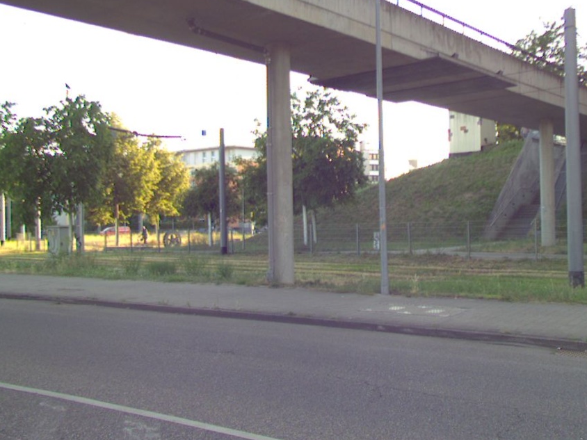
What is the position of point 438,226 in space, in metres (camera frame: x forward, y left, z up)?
(39.32, -8.24, -0.39)

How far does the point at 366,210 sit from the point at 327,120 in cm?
1205

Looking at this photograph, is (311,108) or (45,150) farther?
(311,108)

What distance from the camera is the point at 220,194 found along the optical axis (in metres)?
40.3

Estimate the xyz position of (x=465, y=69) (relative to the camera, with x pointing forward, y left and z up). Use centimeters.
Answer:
(2050, -509, 433)

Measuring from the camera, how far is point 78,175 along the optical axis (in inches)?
931

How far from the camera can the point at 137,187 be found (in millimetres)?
54854

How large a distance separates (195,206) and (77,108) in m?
16.6

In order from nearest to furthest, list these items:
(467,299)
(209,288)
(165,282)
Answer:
1. (467,299)
2. (209,288)
3. (165,282)

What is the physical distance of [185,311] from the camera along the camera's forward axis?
516 inches

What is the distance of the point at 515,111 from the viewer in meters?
28.7

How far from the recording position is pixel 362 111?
34.7m

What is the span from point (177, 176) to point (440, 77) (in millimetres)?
40365

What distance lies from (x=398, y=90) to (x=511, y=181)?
19.4 m

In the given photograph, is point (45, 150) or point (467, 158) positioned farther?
point (467, 158)

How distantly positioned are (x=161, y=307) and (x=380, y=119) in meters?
5.77

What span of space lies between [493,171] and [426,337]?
34375 mm

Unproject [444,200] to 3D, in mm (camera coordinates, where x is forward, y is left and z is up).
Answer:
(42345, -9204, 1141)

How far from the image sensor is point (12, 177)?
24141mm

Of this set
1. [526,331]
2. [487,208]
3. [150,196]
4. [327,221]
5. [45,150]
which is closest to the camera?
[526,331]

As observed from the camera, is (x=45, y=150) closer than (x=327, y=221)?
Yes

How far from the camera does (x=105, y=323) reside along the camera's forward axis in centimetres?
1159

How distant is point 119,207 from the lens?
5794 centimetres
